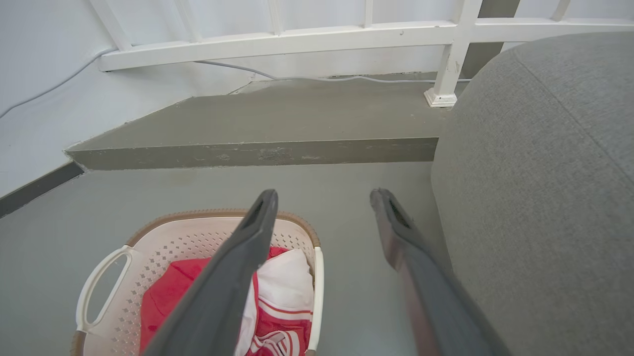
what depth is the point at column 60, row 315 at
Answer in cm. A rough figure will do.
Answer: Close to 40 cm.
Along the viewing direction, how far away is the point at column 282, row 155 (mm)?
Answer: It's roughly 593 mm from the lens.
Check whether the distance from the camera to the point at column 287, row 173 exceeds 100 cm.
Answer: No.
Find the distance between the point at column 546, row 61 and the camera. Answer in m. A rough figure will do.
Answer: I'd estimate 0.22 m.
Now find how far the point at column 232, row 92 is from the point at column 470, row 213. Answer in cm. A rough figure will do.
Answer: 82 cm or so.
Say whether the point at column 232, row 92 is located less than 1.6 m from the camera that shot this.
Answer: Yes.
